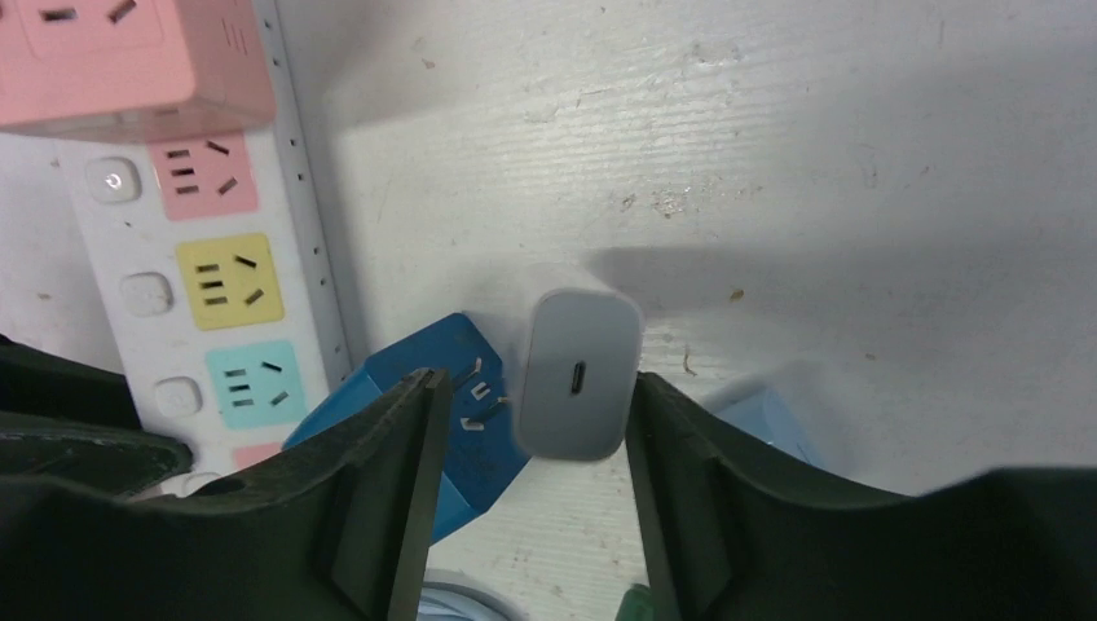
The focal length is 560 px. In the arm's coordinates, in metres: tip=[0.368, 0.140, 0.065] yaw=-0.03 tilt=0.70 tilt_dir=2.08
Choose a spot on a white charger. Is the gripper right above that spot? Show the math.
White charger: pixel (562, 324)
Going straight down, the gripper lands at: (598, 320)
Error right in the picture ~ 0.012 m (measured parallel to the ground, though from here the point appears left of the landing spot)
Error up in the picture ~ 0.020 m
Picture right, in the arm's axes = (cos(yaw), sin(yaw)) = (cos(-0.03), sin(-0.03)) = (1.000, -0.030)
Picture up, in the arm's axes = (-sin(yaw), cos(yaw)) = (0.030, 1.000)
Move = error right * picture right + error up * picture up = 0.012 * (1.000, -0.030) + 0.020 * (0.030, 1.000) = (0.013, 0.020) m
Target = tip + move = (0.368, 0.140) + (0.013, 0.020) = (0.381, 0.160) m
Length of the move = sqrt(0.013**2 + 0.020**2) = 0.024 m
Lined up (within 0.02 m)? 0.024 >= 0.02, so no
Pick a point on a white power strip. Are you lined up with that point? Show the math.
White power strip: pixel (230, 381)
Going straight down, the gripper lands at: (598, 320)
Error right in the picture ~ -0.135 m
Error up in the picture ~ -0.029 m
Picture right, in the arm's axes = (cos(yaw), sin(yaw)) = (cos(-0.03), sin(-0.03)) = (1.000, -0.030)
Picture up, in the arm's axes = (-sin(yaw), cos(yaw)) = (0.030, 1.000)
Move = error right * picture right + error up * picture up = -0.135 * (1.000, -0.030) + (-0.029) * (0.030, 1.000) = (-0.136, -0.025) m
Target = tip + move = (0.368, 0.140) + (-0.136, -0.025) = (0.232, 0.115) m
Length of the move = sqrt((-0.136)**2 + (-0.025)**2) = 0.138 m
Lined up (within 0.02 m)? 0.138 >= 0.02, so no
